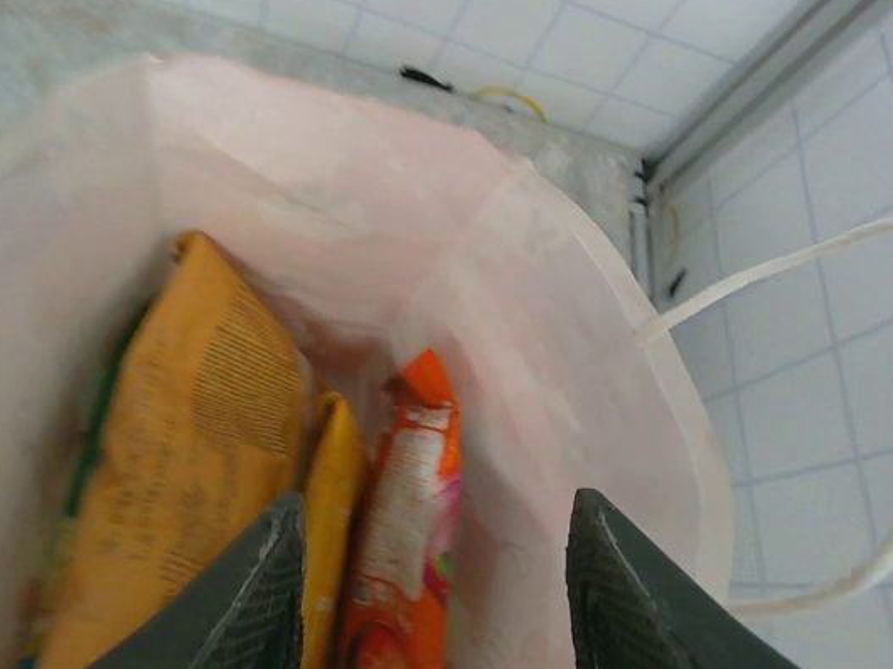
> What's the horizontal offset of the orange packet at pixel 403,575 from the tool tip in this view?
left 12mm
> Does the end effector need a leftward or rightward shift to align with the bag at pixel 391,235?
left
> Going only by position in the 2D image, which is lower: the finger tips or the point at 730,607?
the point at 730,607
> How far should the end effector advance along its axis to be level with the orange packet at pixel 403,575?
roughly 106mm
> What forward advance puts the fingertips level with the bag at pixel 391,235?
roughly 158mm
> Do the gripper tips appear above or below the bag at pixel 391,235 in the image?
below
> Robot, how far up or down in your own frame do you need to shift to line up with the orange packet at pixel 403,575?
down 135mm
